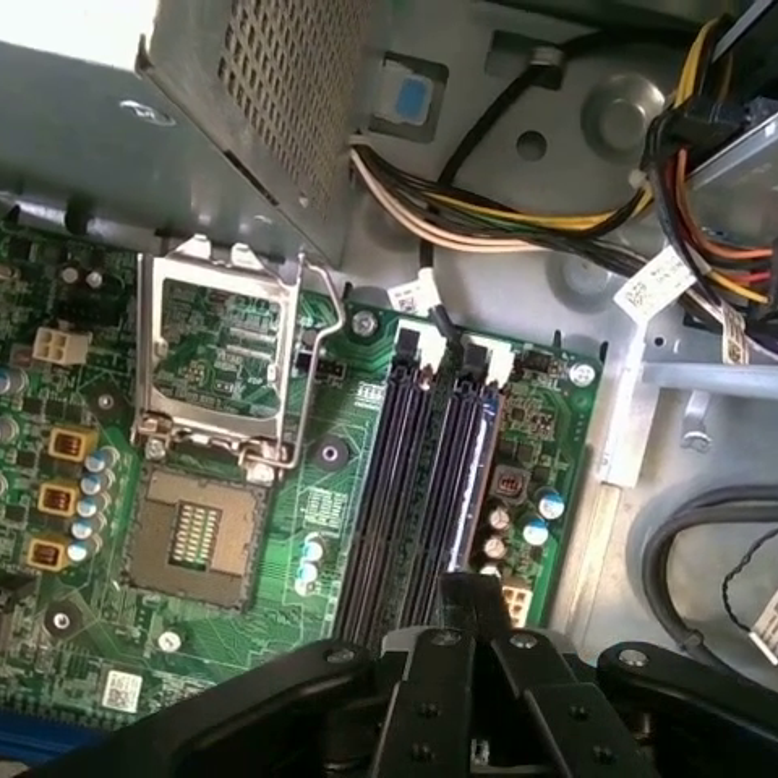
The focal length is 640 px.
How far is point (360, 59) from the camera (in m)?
0.172
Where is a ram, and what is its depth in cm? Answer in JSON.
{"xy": [475, 469], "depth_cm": 18.8}
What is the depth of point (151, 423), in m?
0.203
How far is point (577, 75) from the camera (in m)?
0.213
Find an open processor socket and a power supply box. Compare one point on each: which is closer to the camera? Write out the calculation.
Open processor socket: at (213, 534), depth ~ 21.1 cm
Power supply box: at (295, 80), depth ~ 11.9 cm
Compare the depths: 11.9 < 21.1
Closer to the camera: power supply box
